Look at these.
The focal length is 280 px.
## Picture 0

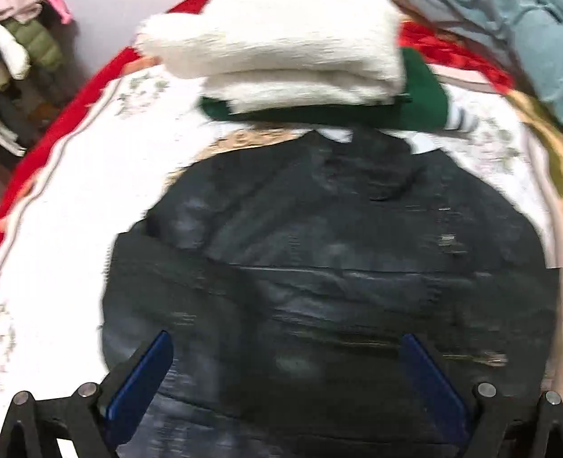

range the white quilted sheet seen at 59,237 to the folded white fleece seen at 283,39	422 millimeters
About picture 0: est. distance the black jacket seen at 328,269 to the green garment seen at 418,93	293 millimeters
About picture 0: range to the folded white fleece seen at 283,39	248 millimeters
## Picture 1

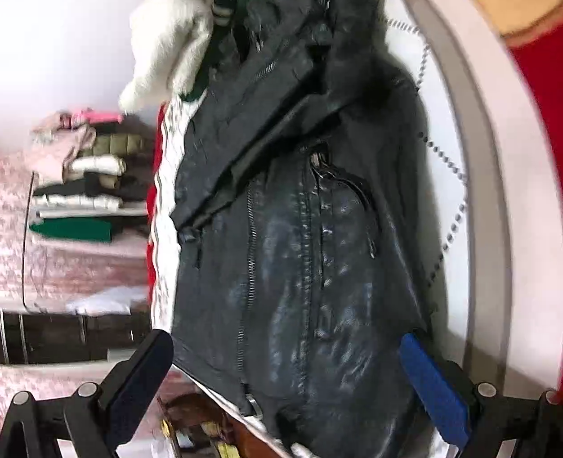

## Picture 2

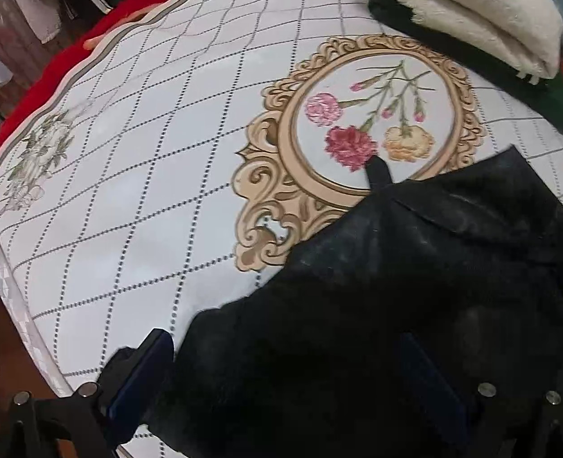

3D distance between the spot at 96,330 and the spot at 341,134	278 millimeters
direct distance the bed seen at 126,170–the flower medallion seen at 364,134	235 millimeters
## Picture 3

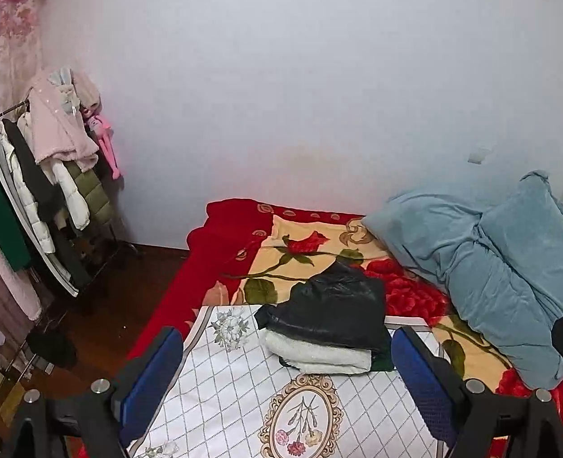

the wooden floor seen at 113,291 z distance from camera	1682 millimeters
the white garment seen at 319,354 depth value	660 millimeters
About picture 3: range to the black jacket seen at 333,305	717 millimeters
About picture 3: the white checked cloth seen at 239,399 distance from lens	666 millimeters
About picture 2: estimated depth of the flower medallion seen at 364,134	245 millimeters
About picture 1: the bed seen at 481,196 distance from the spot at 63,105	2309 millimeters
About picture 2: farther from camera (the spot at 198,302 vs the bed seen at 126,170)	the bed seen at 126,170
